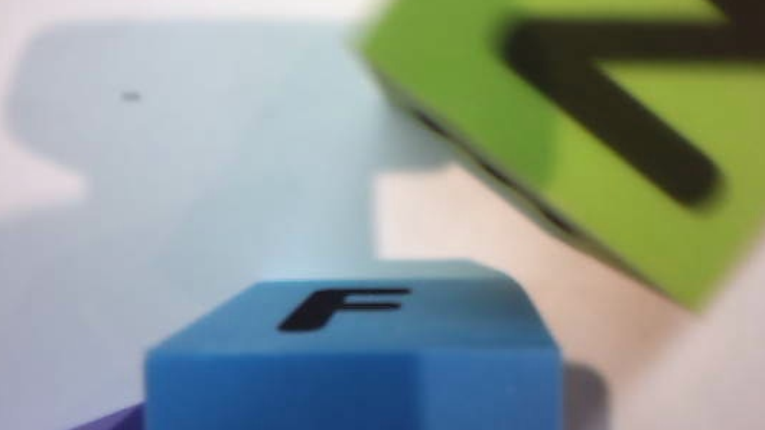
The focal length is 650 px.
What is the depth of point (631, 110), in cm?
7.4
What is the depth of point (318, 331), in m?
0.081
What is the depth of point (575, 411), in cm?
13.0
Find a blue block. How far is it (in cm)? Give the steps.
Position in the image: (339, 424)
Opposite edges: (146, 420), (559, 420)
Span in the image = 559 - 146 = 413 px
Physical span ~ 4.5 cm
Depth = focal length * physical span / span in the image = 650 * 4.5 / 413 = 7.1 cm
